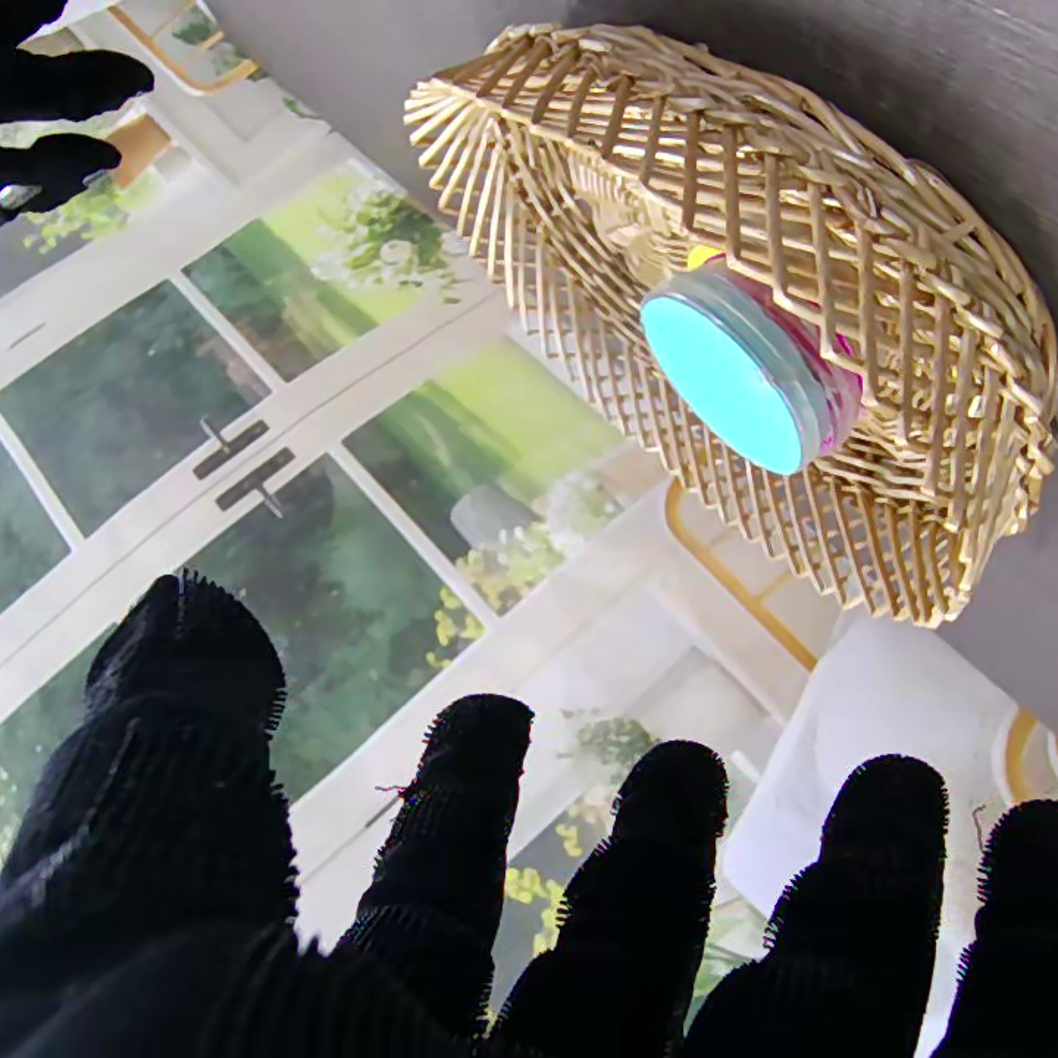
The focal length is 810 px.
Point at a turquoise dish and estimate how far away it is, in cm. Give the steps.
Position in the image: (728, 381)
Edges: (662, 281), (832, 451)
Size in pixels = √((832 - 662)² + (451 - 281)²) = 240 px
True size ≈ 8.7 cm
Distance = focal length × true size / size in pixels = 810 × 8.7 / 240 = 29.4 cm
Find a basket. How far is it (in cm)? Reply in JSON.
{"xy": [900, 310], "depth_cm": 21.6}
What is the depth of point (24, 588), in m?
0.683
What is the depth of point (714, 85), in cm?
24.5
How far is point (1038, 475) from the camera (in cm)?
24.1
